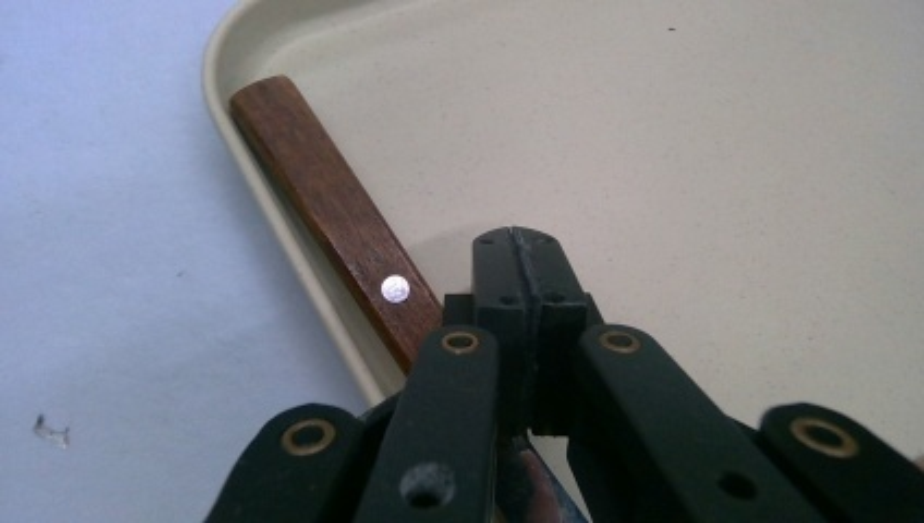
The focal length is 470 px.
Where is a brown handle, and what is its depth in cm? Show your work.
Position in the image: (293, 147)
Opposite edges: (315, 236), (369, 200)
Span in the image = sqrt((369 - 315)^2 + (236 - 200)^2) = 65 px
Real span ≈ 1.4 cm
Depth = focal length * real span / span in the image = 470 * 1.4 / 65 = 10.1 cm
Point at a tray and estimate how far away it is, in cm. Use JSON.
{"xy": [691, 134], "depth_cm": 14.5}
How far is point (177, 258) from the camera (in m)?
0.11
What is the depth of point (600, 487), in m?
0.07
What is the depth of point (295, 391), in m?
0.10
